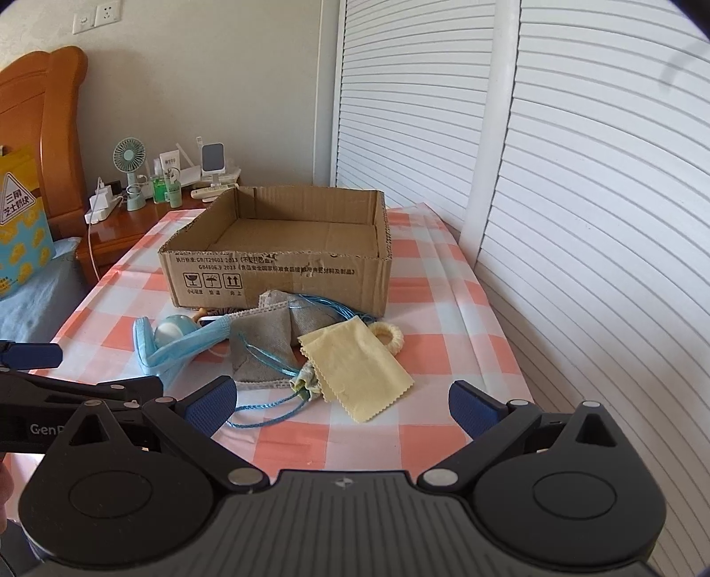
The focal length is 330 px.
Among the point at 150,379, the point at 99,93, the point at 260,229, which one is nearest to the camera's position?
the point at 150,379

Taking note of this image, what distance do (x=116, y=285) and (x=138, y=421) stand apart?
1.345ft

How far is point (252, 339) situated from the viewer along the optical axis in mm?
295

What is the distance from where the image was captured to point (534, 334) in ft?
1.385

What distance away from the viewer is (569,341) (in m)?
0.362

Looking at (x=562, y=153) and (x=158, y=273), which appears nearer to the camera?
(x=562, y=153)

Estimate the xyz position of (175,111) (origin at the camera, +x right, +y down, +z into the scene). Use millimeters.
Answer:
(-545, -610, 821)

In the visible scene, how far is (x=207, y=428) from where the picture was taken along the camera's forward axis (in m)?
0.110

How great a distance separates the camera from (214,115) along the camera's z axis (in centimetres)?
88.5

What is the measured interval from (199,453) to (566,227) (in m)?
0.430

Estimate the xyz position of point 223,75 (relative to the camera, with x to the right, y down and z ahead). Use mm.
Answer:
(-389, -725, 815)

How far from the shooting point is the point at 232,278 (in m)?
0.330

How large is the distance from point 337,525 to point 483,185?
509 mm

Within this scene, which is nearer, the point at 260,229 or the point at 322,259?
the point at 322,259

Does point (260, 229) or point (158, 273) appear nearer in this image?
point (158, 273)

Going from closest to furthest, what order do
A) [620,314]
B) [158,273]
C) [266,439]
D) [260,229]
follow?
[266,439]
[620,314]
[158,273]
[260,229]

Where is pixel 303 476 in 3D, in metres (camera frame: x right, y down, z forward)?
(-0.009, 0.036, 0.061)

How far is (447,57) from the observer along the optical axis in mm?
472

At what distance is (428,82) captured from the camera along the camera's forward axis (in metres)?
0.547

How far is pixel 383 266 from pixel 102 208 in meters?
0.838

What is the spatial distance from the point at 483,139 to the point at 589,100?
19.3 cm

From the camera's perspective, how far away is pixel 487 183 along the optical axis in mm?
446

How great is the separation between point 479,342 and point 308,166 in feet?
3.287
